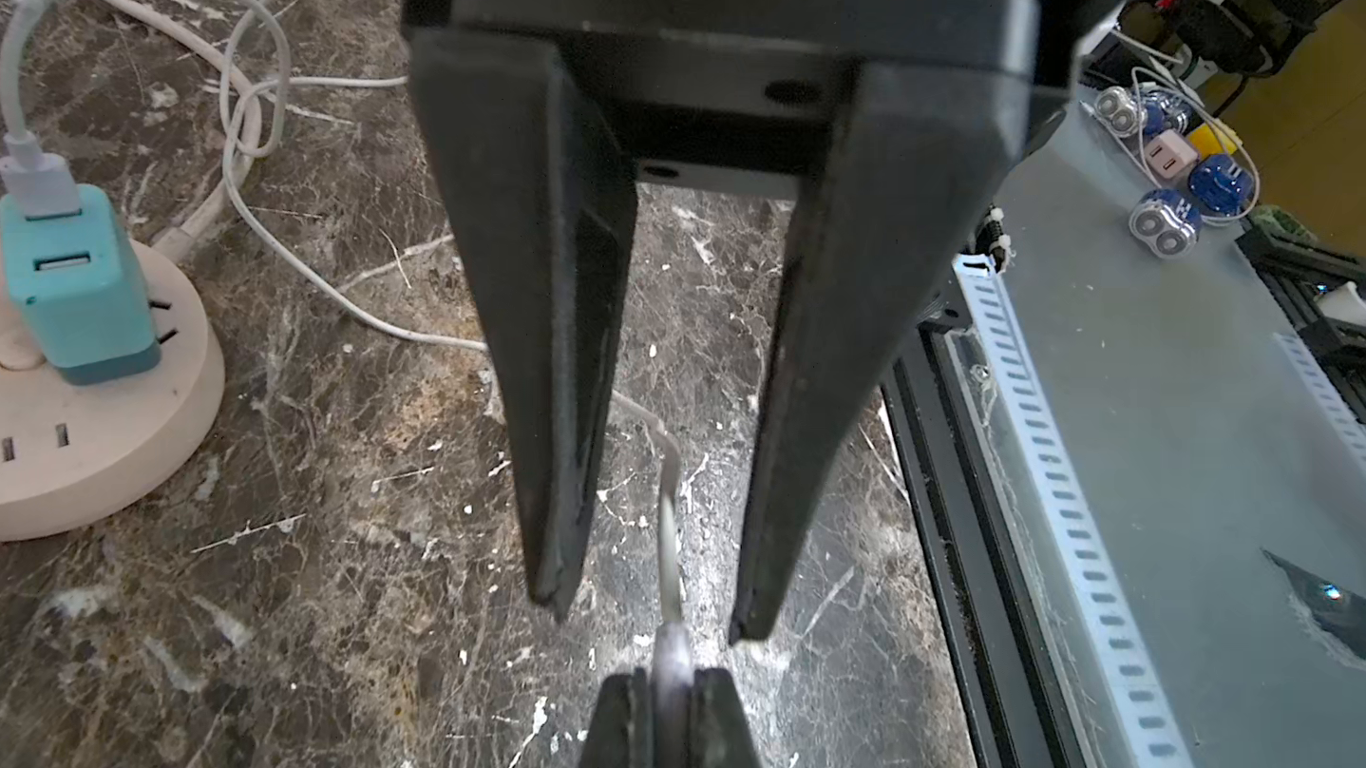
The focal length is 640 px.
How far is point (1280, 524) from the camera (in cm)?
44.1
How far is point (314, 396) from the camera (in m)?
0.262
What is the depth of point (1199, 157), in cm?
67.3
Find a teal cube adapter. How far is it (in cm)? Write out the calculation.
Location: (68, 254)
Endpoints: (59, 214), (99, 381)
Size in pixels = √((99 - 59)² + (381 - 214)²) = 172 px
Real size ≈ 5.0 cm
Depth = focal length × real size / size in pixels = 640 × 5.0 / 172 = 18.6 cm
